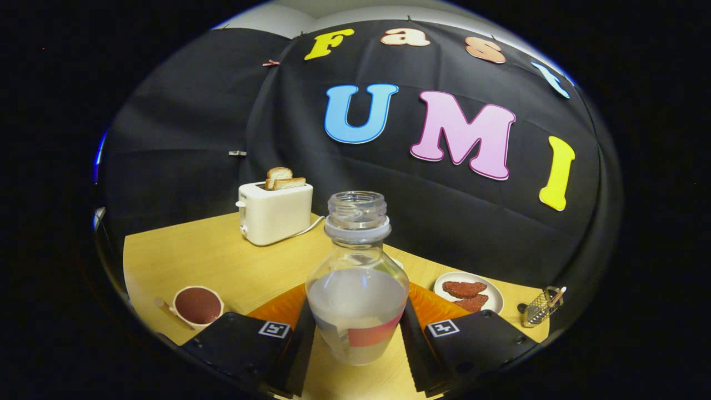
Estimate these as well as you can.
Find out if the bottle at column 356, row 289 is farther than 15 cm from the camera
Answer yes or no.
no

What depth would a depth sensor at the camera report for the orange coaster at column 438, row 305 (cm)? Tell me briefly.
It's 9.2 cm away.

Kindly provide the distance between the table at column 222, row 267 and the spot at pixel column 485, row 226. Give it in cm. Tell me briefly.
roughly 76.3 cm

Out of the spot at pixel column 485, row 226 and the table at column 222, row 267, which one is the farther away? Tell me briefly.
Looks like the spot at pixel column 485, row 226.

Depth of the spot at pixel column 364, row 297 from the viewer (cm)? Tell me briefly.
Maybe 8.4 cm.

What is the depth value of the spot at pixel column 213, row 258 (cm)? Tell me briefly.
The spot at pixel column 213, row 258 sits about 32.3 cm away.

depth of the spot at pixel column 374, row 80
Give it in cm. Tell me briefly.
55.6 cm.

